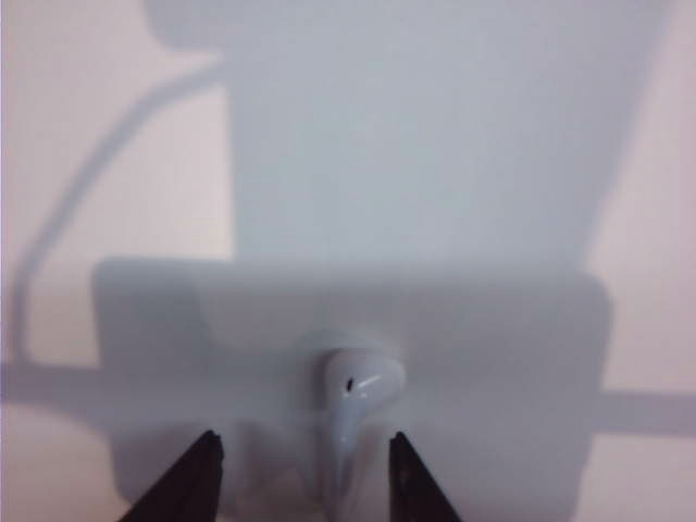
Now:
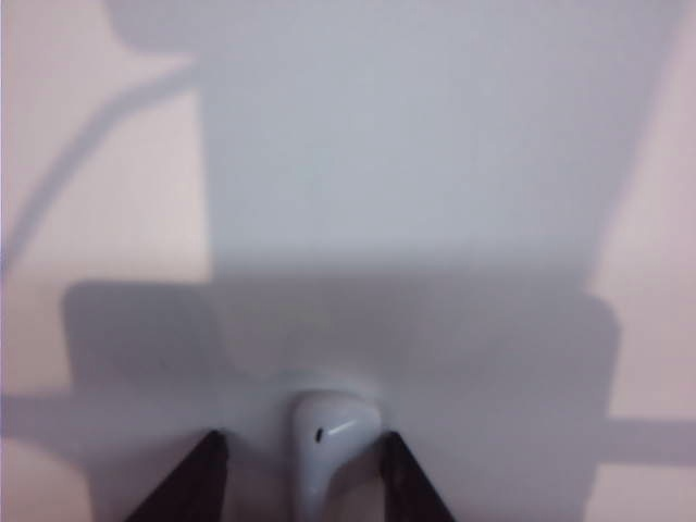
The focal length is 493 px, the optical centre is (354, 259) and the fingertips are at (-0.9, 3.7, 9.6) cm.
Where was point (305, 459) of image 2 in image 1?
[336, 408]
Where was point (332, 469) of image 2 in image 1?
[360, 419]
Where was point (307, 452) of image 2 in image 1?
[338, 401]
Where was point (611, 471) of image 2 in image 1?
[606, 440]
